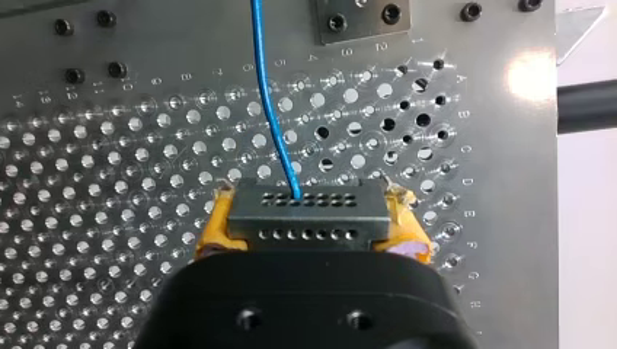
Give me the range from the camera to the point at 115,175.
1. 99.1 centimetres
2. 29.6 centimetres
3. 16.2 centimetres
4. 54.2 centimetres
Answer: 2
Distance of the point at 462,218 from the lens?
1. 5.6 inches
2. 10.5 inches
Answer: 2
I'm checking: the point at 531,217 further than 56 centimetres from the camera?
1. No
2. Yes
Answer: 1
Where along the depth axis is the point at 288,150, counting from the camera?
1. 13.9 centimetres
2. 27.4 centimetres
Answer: 2
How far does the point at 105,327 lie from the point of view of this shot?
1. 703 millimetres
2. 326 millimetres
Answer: 2
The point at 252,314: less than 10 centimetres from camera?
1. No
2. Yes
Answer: 2
